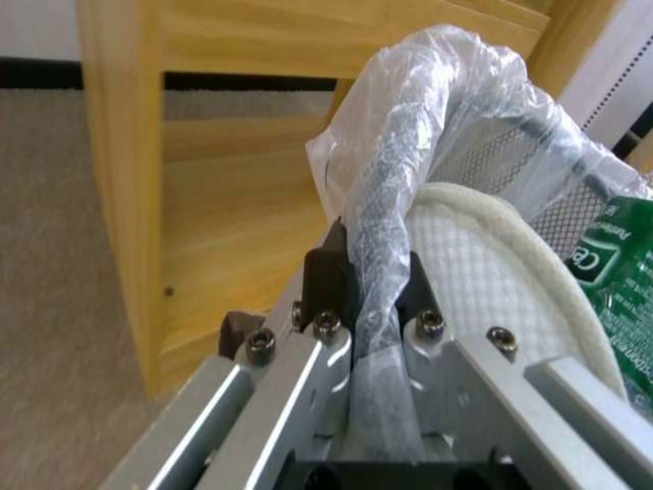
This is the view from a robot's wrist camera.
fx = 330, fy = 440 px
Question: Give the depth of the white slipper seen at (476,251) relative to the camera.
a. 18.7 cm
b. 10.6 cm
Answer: a. 18.7 cm

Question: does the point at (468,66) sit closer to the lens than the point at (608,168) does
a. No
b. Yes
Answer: b. Yes

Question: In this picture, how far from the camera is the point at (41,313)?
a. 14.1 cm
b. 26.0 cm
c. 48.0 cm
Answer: c. 48.0 cm

